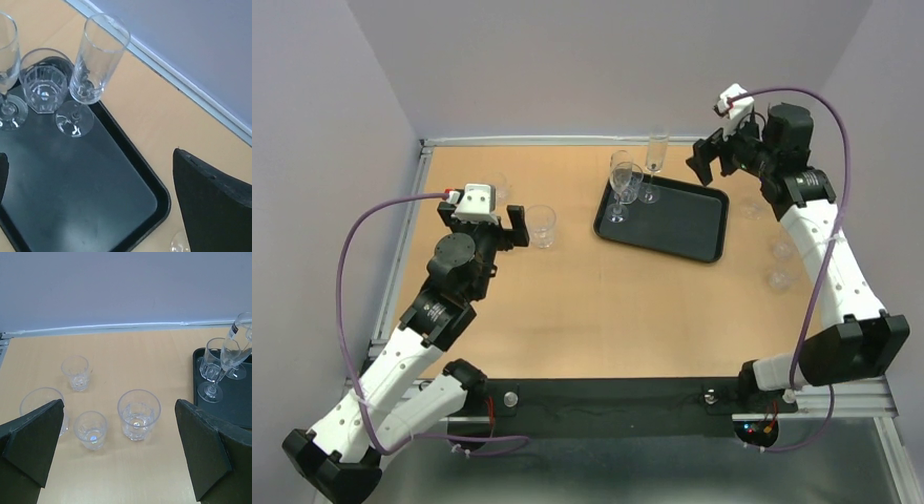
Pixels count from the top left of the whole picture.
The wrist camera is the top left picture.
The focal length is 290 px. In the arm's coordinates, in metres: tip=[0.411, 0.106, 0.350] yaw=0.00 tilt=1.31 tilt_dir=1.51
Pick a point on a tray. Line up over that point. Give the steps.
Tray: pixel (84, 213)
Going straight down, the gripper lands at: (50, 218)
Error right in the image ≈ 0.054 m
Error up in the image ≈ 0.009 m
Image right, in the arm's axes = (cos(yaw), sin(yaw)) = (cos(0.00), sin(0.00)) = (1.000, 0.000)
Image up, in the arm's axes = (-sin(yaw), cos(yaw)) = (0.000, 1.000)
Move = error right × image right + error up × image up = 0.054 × (1.000, 0.000) + 0.009 × (0.000, 1.000) = (0.054, 0.009) m
Goal = tip + move = (0.411, 0.106) + (0.054, 0.009) = (0.465, 0.115) m
Distance to move = √(0.054² + 0.009²) = 0.055 m
Lined up before moving (within 0.02 m)? 0.055 ≥ 0.02, so no
